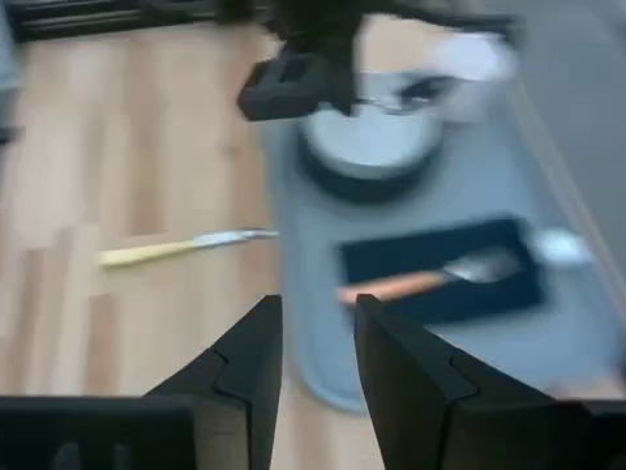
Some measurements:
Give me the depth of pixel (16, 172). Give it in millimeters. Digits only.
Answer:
557
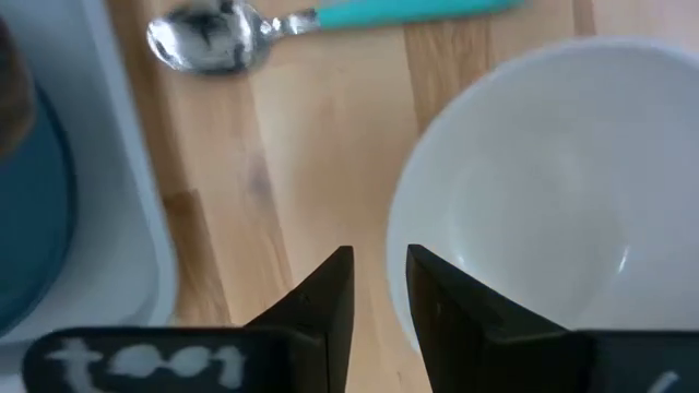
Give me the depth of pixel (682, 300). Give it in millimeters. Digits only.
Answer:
209
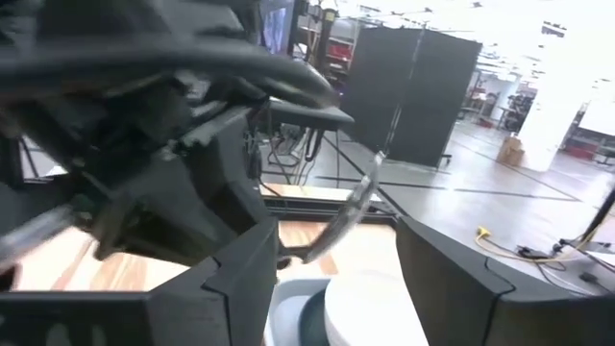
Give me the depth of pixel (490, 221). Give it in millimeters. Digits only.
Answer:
3060
